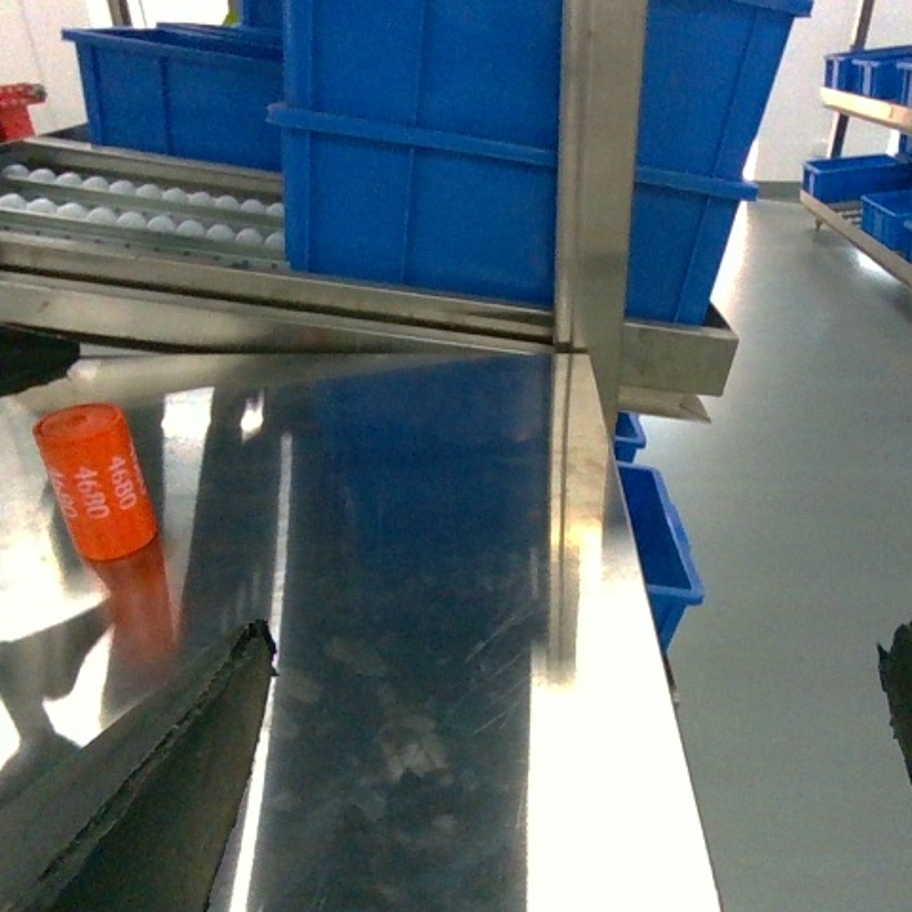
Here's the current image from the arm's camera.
### The capacitor — real length?
A: 0.062 m
B: 0.093 m
C: 0.209 m
D: 0.140 m
B

### Estimate how far the roller conveyor lies from the capacitor in the physical scene.
A: 2.144 m
B: 0.461 m
C: 1.285 m
D: 0.770 m
D

### Which sits in front relative to the camera, the steel upright post or the capacitor?
A: the steel upright post
B: the capacitor
B

